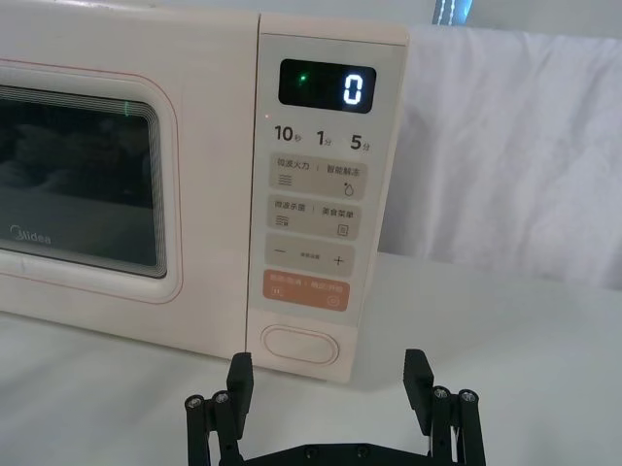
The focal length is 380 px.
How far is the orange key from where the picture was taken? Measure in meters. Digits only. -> 0.262
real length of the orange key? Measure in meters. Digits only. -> 0.059
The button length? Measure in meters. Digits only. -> 0.058
